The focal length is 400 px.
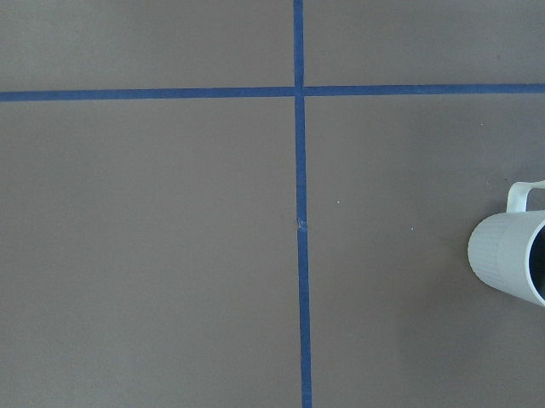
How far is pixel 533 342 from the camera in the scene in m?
0.396

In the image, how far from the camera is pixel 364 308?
396mm

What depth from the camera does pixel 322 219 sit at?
15.67 inches

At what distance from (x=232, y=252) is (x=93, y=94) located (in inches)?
8.32

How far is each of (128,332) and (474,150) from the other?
393 millimetres

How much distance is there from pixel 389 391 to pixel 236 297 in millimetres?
179

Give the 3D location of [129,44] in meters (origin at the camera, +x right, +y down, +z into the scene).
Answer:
(-0.144, -0.164, 0.400)

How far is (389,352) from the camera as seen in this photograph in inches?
15.54

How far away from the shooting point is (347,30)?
15.88 inches

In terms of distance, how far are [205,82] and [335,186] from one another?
0.167m

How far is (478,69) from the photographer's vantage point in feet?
1.326

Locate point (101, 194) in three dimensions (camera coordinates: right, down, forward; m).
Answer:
(-0.171, -0.012, 0.395)

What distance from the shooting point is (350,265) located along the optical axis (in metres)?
0.397

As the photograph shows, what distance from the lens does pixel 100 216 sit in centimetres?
39.5

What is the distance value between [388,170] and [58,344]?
37.2cm

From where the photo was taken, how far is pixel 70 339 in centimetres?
39.1

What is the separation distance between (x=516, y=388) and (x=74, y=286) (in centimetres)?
45.3

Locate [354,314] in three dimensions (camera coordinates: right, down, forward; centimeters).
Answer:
(8.2, 10.9, 39.5)
